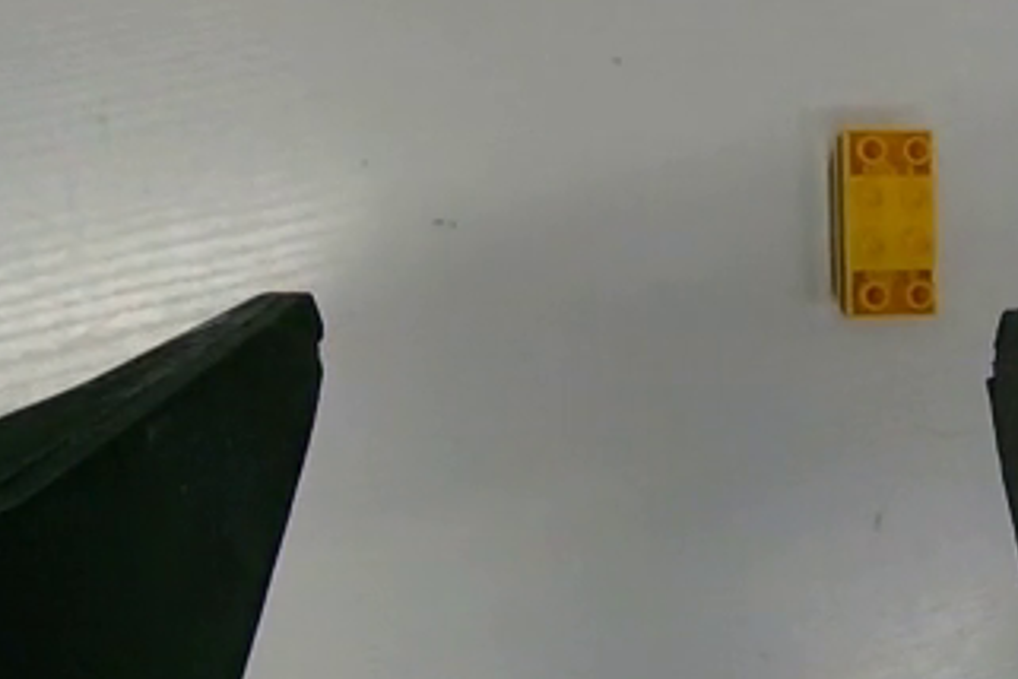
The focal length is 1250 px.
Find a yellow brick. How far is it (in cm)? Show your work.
Location: (883, 166)
Opposite edges: (882, 130), (886, 314)
Size in pixels = sqrt((886 - 882)^2 + (314 - 130)^2) = 184 px
True size: about 6.1 cm
Depth = focal length * true size / size in pixels = 1250 * 6.1 / 184 = 41.4 cm
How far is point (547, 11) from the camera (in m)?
0.409
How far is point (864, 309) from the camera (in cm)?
41.3
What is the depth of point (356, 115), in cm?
39.2
